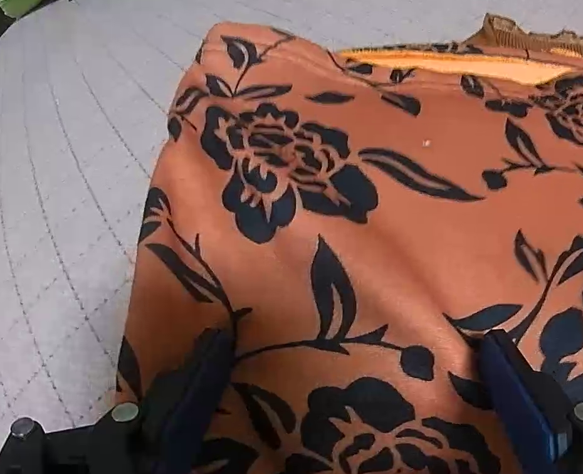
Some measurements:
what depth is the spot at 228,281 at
5 inches

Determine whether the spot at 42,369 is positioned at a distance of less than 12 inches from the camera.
yes

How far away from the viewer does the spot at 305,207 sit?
6 inches

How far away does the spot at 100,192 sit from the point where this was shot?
9 inches

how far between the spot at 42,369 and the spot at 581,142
12 inches

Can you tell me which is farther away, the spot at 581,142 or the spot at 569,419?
the spot at 581,142

